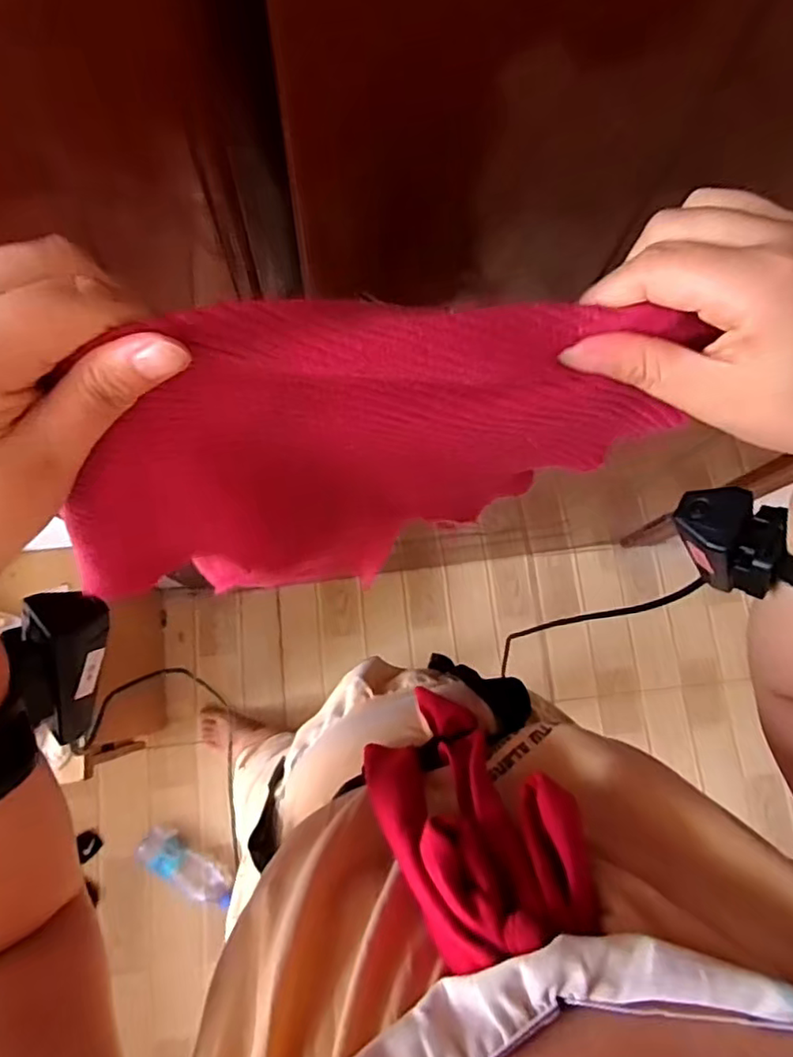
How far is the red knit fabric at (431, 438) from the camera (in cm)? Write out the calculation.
Endpoints: (81, 467), (683, 422)
Actual size: about 26.3 cm
Size in pixels = sqrt((683 - 81)^2 + (467 - 422)^2) = 604 px
Focal length: about 610 px
Distance from the camera = focal length * actual size / size in pixels = 610 * 26.3 / 604 = 26.6 cm
